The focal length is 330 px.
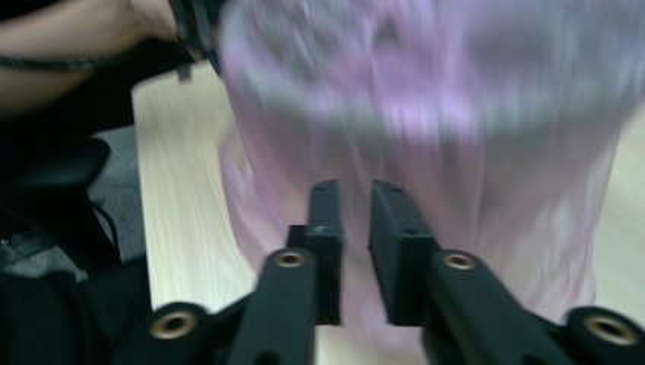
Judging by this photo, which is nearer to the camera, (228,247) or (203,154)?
(228,247)

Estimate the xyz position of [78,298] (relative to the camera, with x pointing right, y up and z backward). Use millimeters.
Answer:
(-291, -139, -392)

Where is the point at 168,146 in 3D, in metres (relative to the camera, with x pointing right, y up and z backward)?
(-0.199, 0.046, -0.427)

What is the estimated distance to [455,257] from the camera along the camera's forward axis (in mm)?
72

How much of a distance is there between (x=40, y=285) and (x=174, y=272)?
20.8 centimetres

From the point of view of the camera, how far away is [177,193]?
14.68 inches

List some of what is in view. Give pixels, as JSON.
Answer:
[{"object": "narrow gap remains", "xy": [355, 189]}, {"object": "blurred bag", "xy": [457, 114]}]

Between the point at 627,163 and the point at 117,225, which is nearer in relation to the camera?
the point at 627,163

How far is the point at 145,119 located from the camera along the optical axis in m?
0.47

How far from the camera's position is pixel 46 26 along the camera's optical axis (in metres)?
0.35

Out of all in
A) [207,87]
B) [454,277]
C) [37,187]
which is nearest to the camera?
[454,277]

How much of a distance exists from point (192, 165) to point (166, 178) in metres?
0.03

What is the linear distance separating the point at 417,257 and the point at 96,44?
432 millimetres

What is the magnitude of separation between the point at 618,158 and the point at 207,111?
488mm

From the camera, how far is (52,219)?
47.4 centimetres

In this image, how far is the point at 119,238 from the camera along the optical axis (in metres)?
1.20

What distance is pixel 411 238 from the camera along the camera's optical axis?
7.4 cm

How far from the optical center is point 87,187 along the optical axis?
0.42 metres
